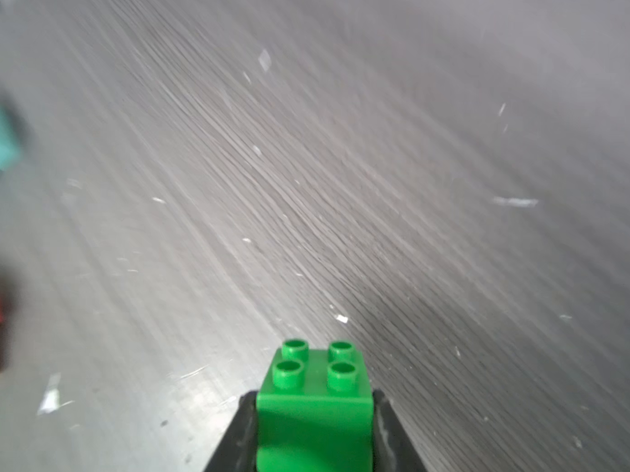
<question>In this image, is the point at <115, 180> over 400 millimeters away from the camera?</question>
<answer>no</answer>
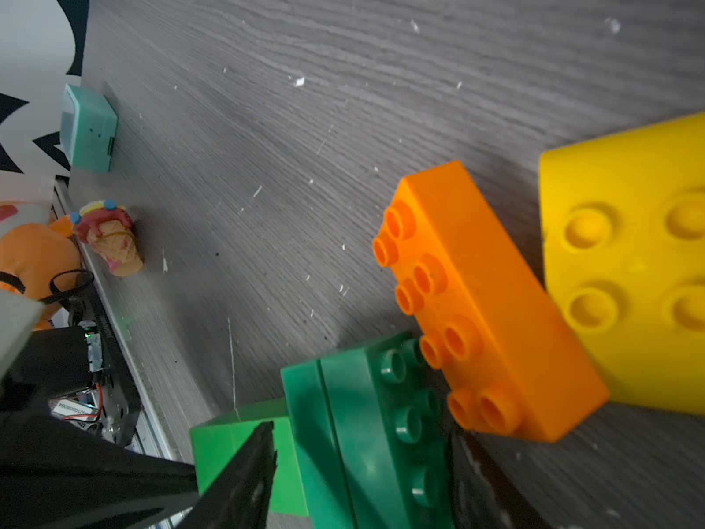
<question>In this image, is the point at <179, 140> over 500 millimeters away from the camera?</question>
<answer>no</answer>
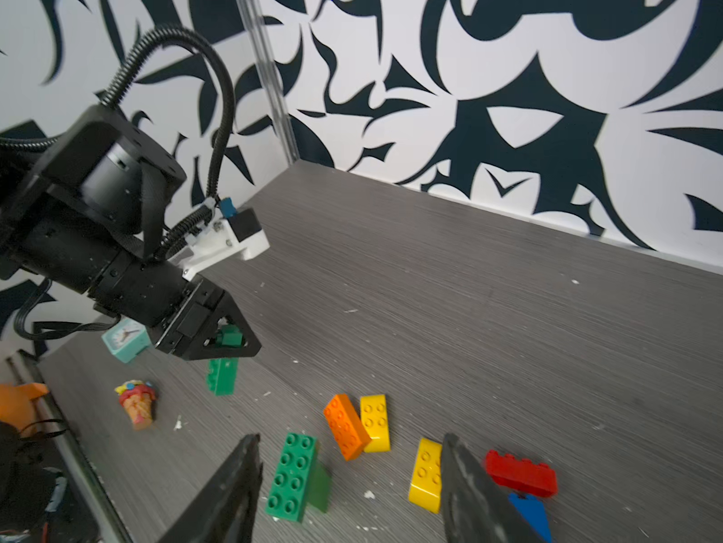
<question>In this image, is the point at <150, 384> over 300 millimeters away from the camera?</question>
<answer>yes</answer>
